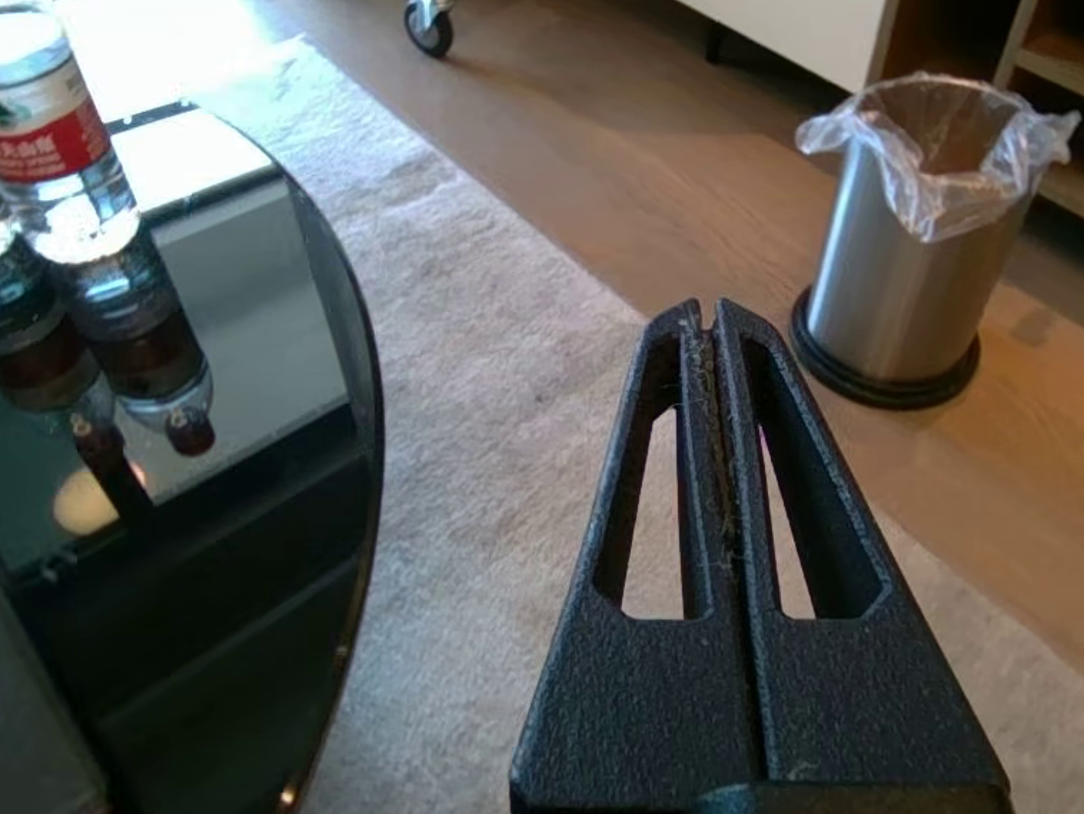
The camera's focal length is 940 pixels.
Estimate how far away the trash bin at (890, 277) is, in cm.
103.0
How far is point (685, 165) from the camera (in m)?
1.418
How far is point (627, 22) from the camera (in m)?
1.709
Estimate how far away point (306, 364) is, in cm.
48.6
